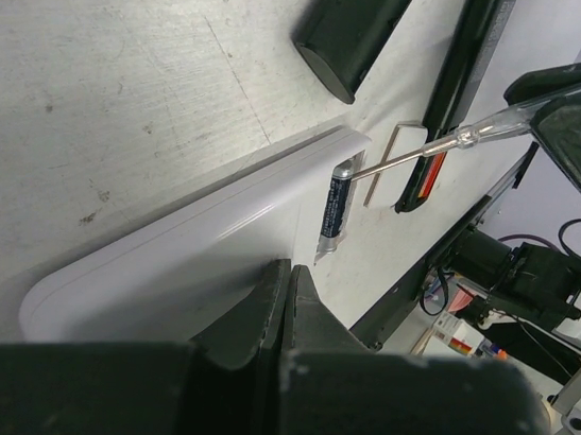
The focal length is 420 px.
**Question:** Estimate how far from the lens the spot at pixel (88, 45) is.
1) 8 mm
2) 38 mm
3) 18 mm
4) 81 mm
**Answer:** 4

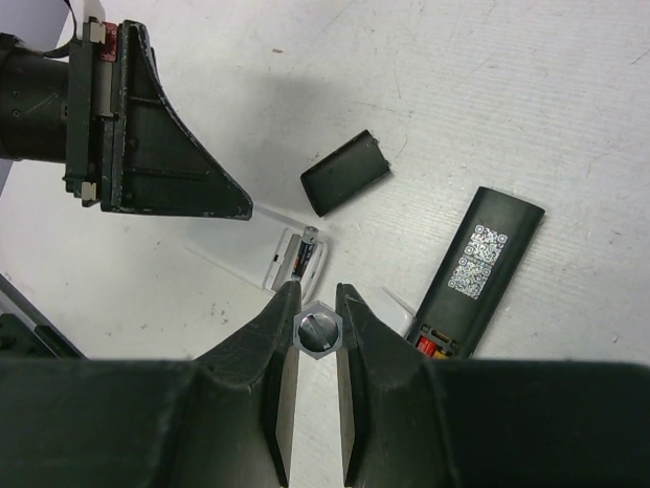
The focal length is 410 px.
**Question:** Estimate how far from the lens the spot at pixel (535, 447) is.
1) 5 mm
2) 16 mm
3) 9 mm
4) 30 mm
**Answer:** 4

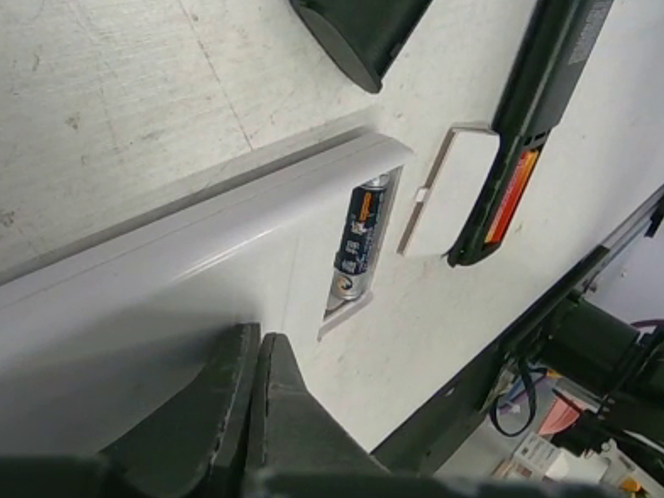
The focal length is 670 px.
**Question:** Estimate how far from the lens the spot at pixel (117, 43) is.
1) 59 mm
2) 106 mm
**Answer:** 2

